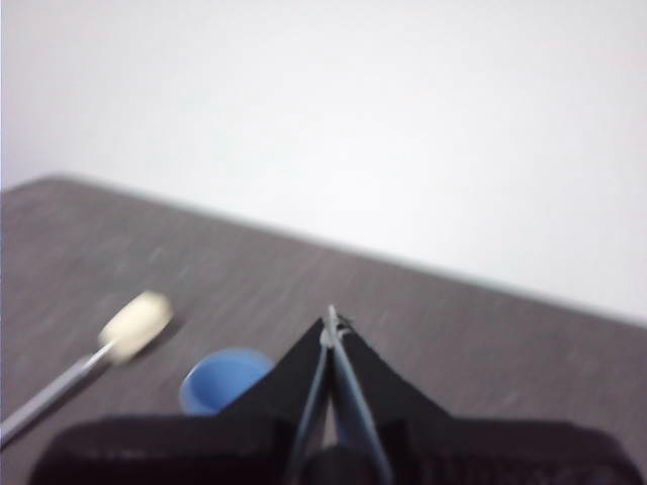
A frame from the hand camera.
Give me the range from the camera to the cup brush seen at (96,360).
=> Measured from the camera, the cup brush seen at (96,360) is 54.6 centimetres away.
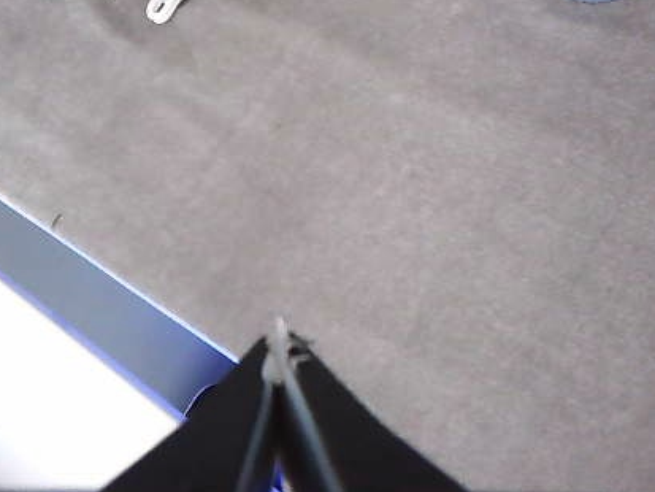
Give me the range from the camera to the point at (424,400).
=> Measured from the camera, the point at (424,400) is 33.9 centimetres away.
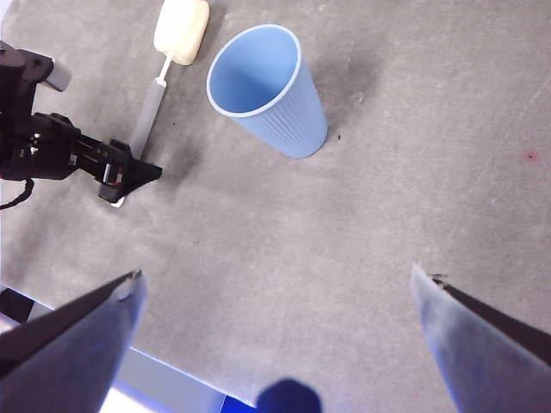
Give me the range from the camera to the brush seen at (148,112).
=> Measured from the camera, the brush seen at (148,112) is 49.1 centimetres away.
